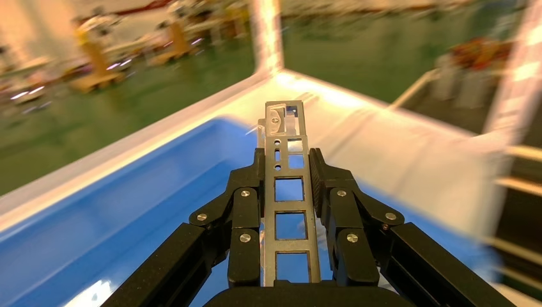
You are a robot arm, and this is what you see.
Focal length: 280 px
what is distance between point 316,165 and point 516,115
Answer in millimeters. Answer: 429
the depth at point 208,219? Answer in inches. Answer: 4.1
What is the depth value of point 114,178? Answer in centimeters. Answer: 30.8
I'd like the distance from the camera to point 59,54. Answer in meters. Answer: 3.387
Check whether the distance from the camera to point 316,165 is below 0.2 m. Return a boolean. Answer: True
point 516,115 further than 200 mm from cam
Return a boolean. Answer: True
